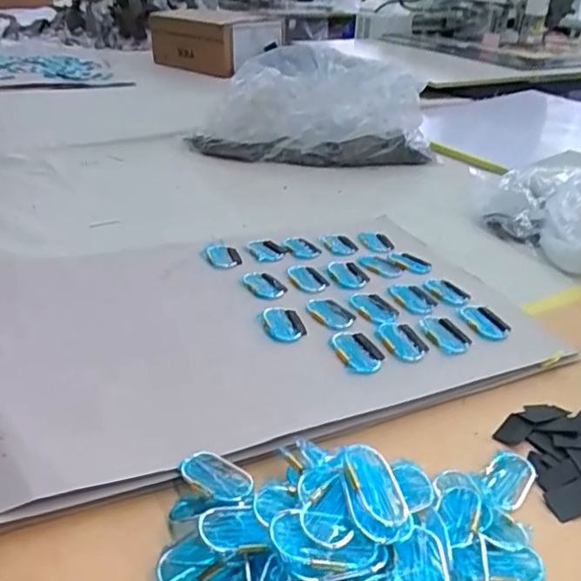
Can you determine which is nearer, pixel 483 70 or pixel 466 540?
pixel 466 540

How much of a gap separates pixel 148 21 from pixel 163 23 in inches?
10.55

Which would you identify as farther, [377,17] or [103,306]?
[377,17]

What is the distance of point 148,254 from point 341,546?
1.575 ft

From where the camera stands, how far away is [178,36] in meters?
1.781

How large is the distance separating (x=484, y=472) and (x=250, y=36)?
1488mm

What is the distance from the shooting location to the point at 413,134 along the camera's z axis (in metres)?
1.085

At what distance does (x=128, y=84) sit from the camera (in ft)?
5.123

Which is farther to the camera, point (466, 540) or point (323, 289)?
point (323, 289)

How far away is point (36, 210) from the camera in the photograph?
0.878m

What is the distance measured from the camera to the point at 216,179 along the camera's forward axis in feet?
3.284

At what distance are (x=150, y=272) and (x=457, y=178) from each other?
0.498m

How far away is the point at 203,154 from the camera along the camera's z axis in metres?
1.104

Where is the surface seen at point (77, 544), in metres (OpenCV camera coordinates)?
(-0.140, 0.167, 0.384)

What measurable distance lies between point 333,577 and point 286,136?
85.7 cm

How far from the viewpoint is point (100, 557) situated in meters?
0.375

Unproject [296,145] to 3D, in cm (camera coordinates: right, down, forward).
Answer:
(1.0, -26.4, 106.3)

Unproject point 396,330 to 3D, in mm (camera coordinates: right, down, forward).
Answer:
(107, 41, 593)

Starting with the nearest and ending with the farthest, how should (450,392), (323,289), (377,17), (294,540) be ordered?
(294,540), (450,392), (323,289), (377,17)

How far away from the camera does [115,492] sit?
0.409m

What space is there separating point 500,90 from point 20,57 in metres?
1.326

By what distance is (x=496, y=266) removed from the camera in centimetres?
82.5

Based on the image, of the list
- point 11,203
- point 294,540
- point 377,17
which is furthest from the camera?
point 377,17
